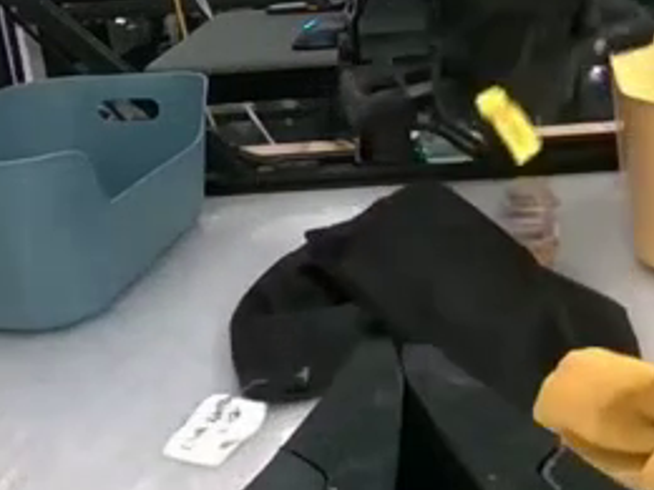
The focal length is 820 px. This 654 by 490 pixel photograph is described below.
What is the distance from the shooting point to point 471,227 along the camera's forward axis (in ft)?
1.71

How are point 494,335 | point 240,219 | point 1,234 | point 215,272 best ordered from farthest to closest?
point 240,219 → point 215,272 → point 1,234 → point 494,335

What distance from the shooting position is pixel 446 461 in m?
0.08

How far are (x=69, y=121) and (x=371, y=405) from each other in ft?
2.32

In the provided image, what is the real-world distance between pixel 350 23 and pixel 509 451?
2.167 ft

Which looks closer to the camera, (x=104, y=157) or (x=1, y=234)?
(x=1, y=234)

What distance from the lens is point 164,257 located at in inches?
24.90

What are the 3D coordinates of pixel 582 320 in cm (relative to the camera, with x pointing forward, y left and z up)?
(44.7, -13.8, -4.1)

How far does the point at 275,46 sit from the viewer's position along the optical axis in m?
1.30

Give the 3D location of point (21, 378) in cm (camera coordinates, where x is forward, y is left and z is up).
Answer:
(47.4, 17.7, -7.7)

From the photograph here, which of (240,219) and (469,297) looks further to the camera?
(240,219)

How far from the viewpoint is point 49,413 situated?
0.44m

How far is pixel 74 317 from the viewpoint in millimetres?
520

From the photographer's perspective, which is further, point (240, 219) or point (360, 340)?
point (240, 219)

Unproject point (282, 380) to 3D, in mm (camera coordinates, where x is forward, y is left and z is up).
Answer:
(427, 23, -70)

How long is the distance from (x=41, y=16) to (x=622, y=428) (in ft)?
1.98

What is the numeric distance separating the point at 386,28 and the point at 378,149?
11.7 cm

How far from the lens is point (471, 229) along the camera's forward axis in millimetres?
518

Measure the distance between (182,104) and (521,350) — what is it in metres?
0.41

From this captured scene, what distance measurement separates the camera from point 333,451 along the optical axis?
74mm

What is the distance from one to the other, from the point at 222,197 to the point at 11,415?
368mm

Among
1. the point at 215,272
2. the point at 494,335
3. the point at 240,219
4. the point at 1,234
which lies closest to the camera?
the point at 494,335

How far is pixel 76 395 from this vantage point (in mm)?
451
